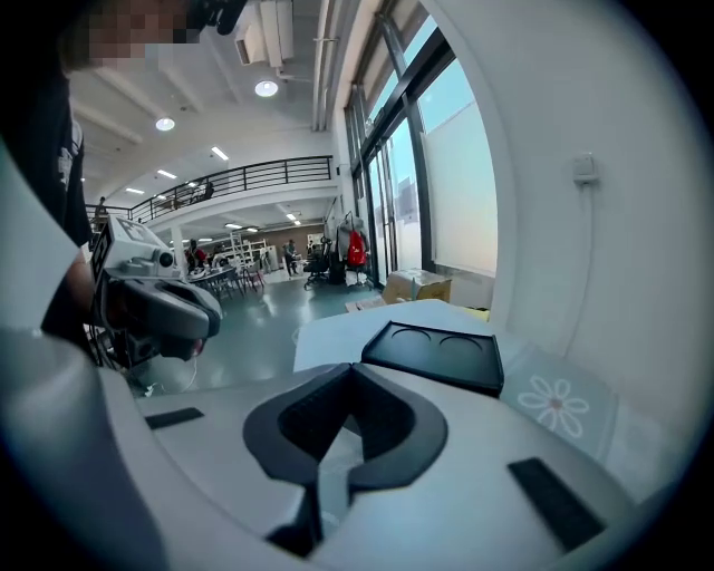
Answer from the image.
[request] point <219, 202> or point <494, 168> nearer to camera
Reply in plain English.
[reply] Point <219, 202> and point <494, 168> differ in depth, and the closer of them is point <494, 168>.
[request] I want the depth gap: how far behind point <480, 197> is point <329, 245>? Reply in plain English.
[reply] Behind point <480, 197>, at a greater camera distance, sits point <329, 245>, by 3.30 metres.
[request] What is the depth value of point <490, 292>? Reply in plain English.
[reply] By my estimate, point <490, 292> is 1.24 metres from the camera.
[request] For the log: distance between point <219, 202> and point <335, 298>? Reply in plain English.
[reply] Taking depth into account, point <219, 202> and point <335, 298> are 4.33 metres apart.
